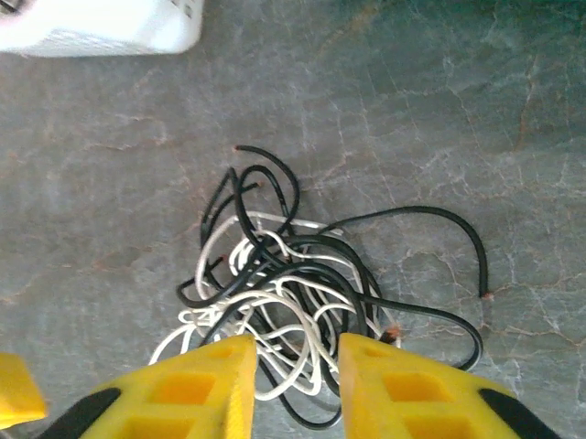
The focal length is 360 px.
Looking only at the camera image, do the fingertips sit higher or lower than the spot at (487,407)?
higher
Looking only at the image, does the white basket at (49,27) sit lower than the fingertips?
no
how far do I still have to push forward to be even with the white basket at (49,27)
9.2cm
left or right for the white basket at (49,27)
left
